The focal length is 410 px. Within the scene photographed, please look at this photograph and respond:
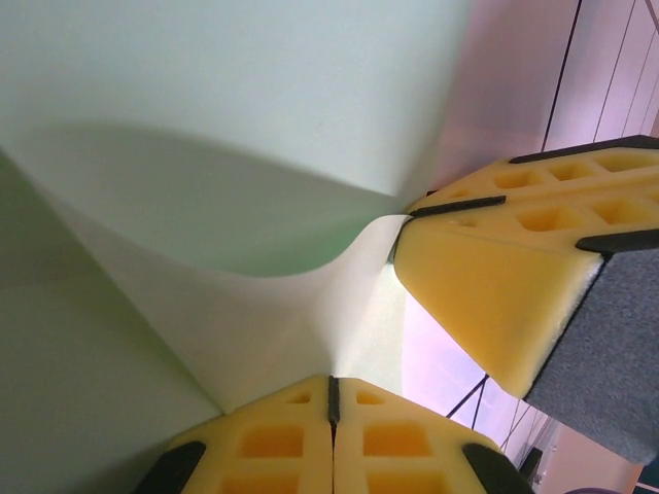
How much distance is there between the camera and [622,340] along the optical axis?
73mm

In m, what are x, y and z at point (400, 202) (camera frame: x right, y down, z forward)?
(0.017, -0.011, 0.097)

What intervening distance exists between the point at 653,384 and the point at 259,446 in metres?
0.074

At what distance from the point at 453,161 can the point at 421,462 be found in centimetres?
7.9

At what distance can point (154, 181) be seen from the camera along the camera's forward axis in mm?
52

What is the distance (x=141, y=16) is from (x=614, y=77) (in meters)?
0.273

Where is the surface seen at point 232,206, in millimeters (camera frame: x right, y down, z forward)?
(-15, -7, 62)

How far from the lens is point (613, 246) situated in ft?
0.221

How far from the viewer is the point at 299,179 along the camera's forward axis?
0.232 ft

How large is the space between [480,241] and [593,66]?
0.173 meters

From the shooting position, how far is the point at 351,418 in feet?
0.236

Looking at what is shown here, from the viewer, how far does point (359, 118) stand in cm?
7.8

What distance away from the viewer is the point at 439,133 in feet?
0.334

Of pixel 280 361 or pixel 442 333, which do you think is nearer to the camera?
pixel 280 361

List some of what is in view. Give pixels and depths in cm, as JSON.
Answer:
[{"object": "thin pale mint-green paper sheet", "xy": [206, 103], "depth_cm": 5.4}]

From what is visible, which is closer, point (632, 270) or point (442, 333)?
point (632, 270)

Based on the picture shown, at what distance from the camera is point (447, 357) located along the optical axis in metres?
0.153

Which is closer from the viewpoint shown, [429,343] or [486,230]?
[486,230]
